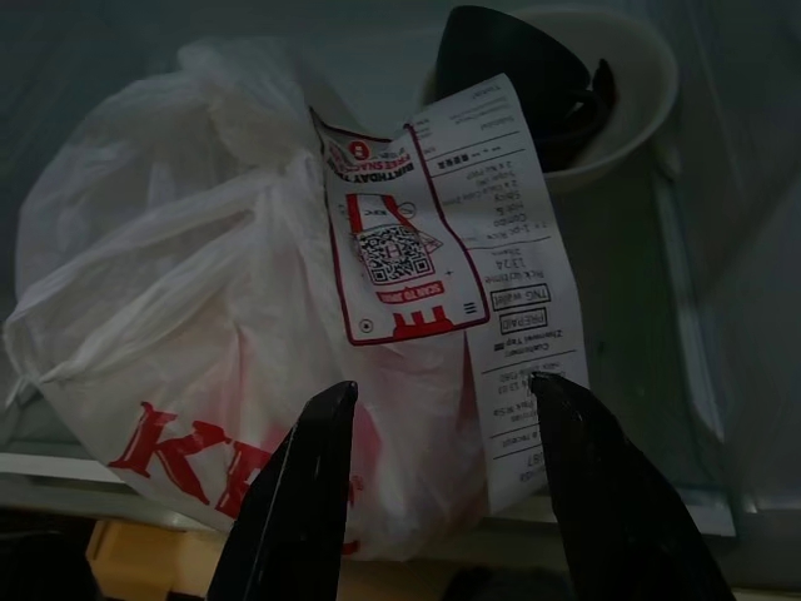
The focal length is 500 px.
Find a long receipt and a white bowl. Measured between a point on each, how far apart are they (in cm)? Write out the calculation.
Long receipt: pixel (469, 249), depth ~ 20.6 cm
White bowl: pixel (626, 88), depth ~ 31.6 cm
Gap in the image plane ~ 16.1 cm
Depth gap = 31.6 - 20.6 = 11.0 cm
Distance = sqrt(gap in the image plane**2 + depth gap**2) = sqrt(16.1**2 + 11.0**2) = 19.5 cm
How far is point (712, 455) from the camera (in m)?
0.243
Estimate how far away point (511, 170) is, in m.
0.217
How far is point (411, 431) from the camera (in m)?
0.184
